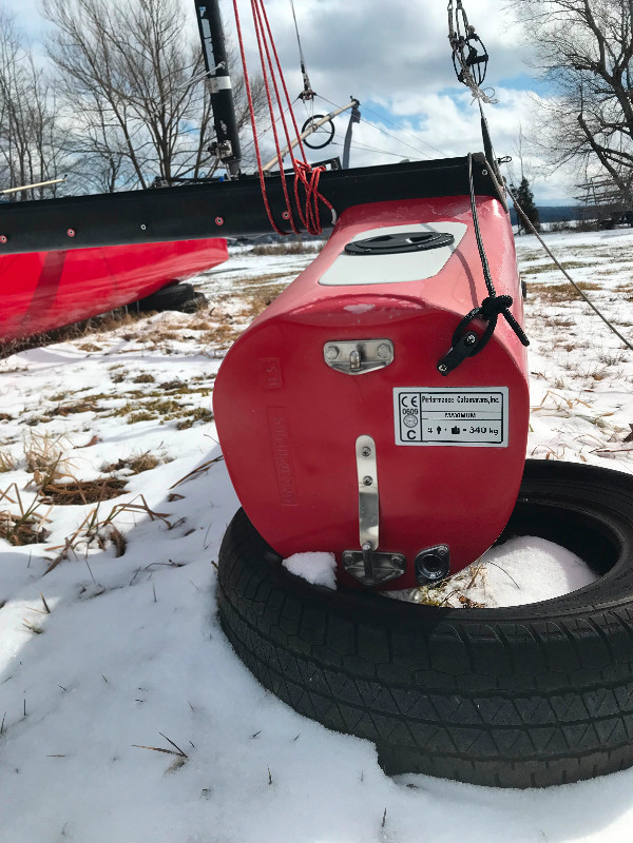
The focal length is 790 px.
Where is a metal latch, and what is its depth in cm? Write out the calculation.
Position in the image: (369, 525)
Endpoints: (363, 436), (375, 585)
Apparent size = √((375 − 363)² + (585 − 436)²) = 149 px
Physical size ≈ 14.4 cm
Distance from the camera = focal length × physical size ÷ apparent size = 790 × 14.4 ÷ 149 = 76.3 cm
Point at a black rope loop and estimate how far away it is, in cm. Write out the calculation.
Position in the image: (492, 319)
Endpoints: (452, 341), (513, 302)
Apparent size = √((513 − 452)² + (341 − 302)²) = 72 px
Physical size ≈ 6.1 cm
Distance from the camera = focal length × physical size ÷ apparent size = 790 × 6.1 ÷ 72 = 66.9 cm
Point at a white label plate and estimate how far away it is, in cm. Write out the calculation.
Position in the image: (452, 416)
Endpoints: (394, 414), (506, 417)
Apparent size = √((506 − 394)² + (417 − 414)²) = 112 px
Physical size ≈ 10.0 cm
Distance from the camera = focal length × physical size ÷ apparent size = 790 × 10.0 ÷ 112 = 70.5 cm
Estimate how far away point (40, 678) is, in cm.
84.0
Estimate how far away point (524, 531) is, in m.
0.971
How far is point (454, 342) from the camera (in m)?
0.667
